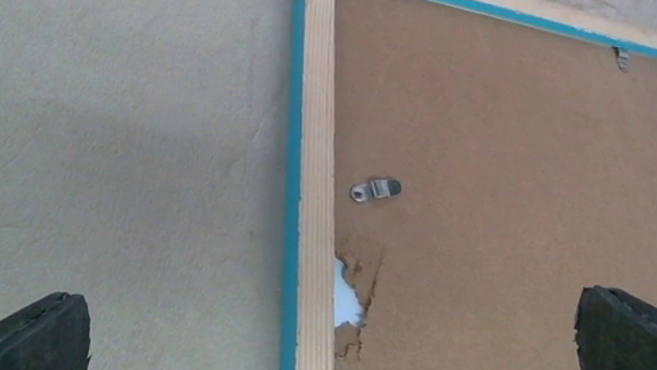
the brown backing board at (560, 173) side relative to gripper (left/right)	Right
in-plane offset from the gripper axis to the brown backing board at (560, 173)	Right by 12.2 cm, down by 6.8 cm
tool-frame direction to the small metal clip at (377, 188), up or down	Down
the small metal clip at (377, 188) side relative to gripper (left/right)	Right
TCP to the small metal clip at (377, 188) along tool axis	13.2 cm
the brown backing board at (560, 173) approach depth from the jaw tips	17.5 cm
